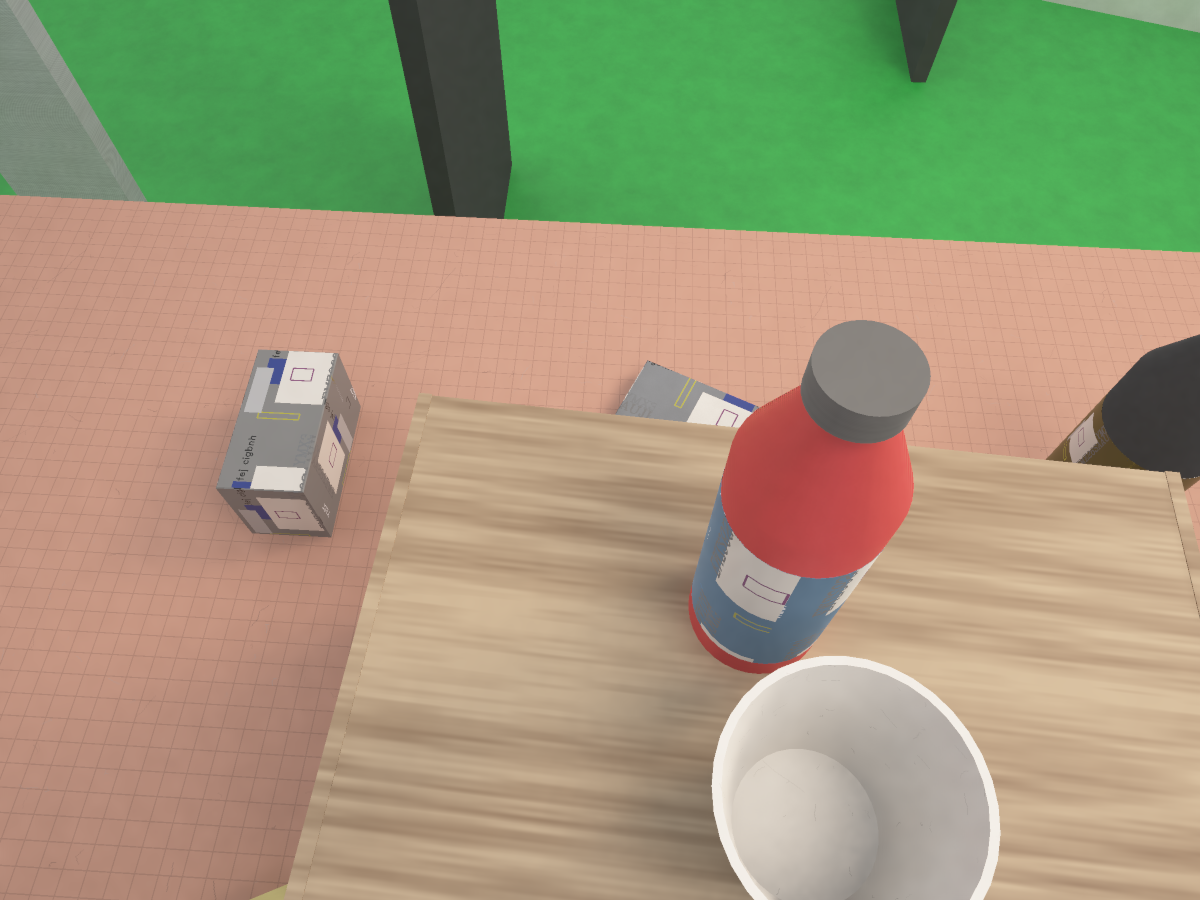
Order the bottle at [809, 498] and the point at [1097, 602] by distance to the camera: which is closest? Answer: The bottle at [809, 498] is nearer.
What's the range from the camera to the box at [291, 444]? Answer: Maybe 0.626m.
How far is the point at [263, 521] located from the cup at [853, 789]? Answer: Straight line: 0.482m.
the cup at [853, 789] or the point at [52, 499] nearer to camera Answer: That would be the cup at [853, 789].
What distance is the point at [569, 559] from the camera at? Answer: About 0.386m from the camera.
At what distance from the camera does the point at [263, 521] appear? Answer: 0.654m.
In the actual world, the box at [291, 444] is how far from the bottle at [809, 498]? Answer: Approximately 0.477m.
